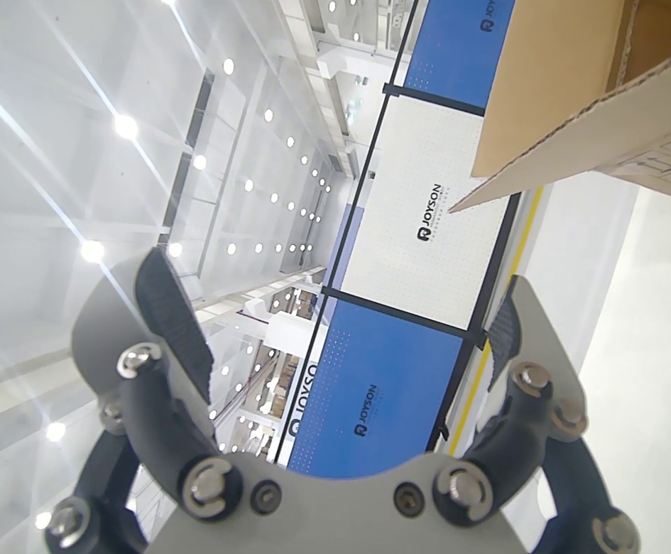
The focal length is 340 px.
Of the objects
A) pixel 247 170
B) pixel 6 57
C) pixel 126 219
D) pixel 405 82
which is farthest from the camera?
pixel 247 170

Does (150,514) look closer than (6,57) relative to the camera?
No

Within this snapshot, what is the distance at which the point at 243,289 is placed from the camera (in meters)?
11.977

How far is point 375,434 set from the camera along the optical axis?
2.458 metres

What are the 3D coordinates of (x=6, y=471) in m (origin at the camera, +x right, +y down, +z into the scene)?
(-6.090, 3.620, 6.001)

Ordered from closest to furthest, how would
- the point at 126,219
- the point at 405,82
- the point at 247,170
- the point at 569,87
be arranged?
1. the point at 569,87
2. the point at 405,82
3. the point at 126,219
4. the point at 247,170

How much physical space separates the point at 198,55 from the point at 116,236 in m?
4.657

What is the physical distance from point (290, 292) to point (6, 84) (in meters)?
9.125

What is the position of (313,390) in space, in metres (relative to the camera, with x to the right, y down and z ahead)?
(-0.156, 0.816, 2.486)

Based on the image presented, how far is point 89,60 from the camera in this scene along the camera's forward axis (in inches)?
214.54

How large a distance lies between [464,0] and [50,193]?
700.9 centimetres

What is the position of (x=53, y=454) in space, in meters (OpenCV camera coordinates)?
(-5.983, 3.780, 7.026)

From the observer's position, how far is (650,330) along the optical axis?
34.0 centimetres

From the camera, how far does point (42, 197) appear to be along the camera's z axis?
5.657m

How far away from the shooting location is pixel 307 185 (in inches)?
483.07

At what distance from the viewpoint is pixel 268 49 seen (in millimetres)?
9691

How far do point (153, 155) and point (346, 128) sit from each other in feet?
23.240

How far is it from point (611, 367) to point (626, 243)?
0.507ft

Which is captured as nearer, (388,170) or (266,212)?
(388,170)

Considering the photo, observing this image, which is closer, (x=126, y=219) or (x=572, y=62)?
(x=572, y=62)

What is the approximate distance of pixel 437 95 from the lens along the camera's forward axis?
221.6 centimetres

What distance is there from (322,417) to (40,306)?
6.814m

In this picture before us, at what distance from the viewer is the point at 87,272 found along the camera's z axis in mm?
7176
